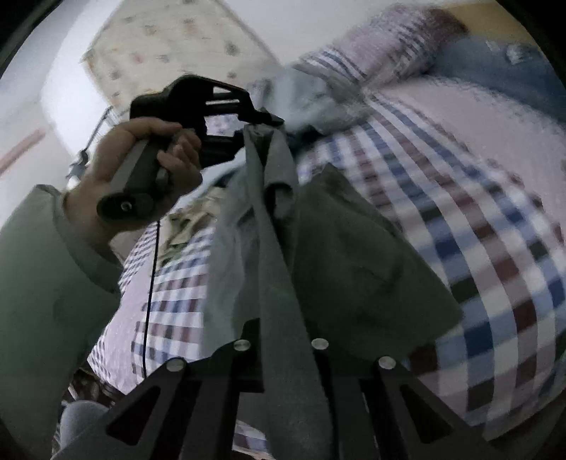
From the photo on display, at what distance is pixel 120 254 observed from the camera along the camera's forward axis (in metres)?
1.13

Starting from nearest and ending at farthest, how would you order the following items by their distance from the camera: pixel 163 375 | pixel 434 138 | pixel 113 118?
pixel 163 375, pixel 434 138, pixel 113 118

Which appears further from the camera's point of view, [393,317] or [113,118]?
[113,118]

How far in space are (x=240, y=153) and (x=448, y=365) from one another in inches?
23.45

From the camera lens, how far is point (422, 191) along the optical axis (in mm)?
229

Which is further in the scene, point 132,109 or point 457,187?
point 457,187

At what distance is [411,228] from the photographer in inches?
8.03

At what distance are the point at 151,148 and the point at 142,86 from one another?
5.582ft

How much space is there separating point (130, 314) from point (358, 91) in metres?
1.00

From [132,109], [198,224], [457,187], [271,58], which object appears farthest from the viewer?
[271,58]

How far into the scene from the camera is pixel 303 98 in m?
0.62

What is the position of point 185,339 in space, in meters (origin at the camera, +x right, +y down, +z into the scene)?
(-0.137, 0.137, 0.275)

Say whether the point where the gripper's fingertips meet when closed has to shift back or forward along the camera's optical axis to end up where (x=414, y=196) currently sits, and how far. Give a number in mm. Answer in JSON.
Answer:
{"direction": "forward", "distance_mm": 104}

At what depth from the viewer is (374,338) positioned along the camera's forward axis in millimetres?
146

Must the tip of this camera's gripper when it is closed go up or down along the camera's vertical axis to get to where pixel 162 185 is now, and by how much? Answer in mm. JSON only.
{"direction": "up", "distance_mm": 77}

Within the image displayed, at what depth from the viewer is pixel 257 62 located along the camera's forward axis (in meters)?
0.96

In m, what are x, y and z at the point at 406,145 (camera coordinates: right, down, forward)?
(0.231, -0.181, 0.317)

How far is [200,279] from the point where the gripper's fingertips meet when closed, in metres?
0.25

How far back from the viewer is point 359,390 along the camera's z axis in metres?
0.06

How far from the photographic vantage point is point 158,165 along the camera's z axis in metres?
0.13

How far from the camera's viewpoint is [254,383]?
6.8 cm

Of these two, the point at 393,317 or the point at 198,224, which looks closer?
the point at 393,317

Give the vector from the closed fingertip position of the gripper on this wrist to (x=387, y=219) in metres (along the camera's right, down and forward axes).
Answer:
(0.123, -0.066, 0.098)

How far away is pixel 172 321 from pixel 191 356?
0.09 m

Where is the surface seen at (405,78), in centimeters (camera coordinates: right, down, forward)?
(50.3, -66.6, 56.6)

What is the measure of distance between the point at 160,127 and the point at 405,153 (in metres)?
0.36

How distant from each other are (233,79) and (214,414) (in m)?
1.49
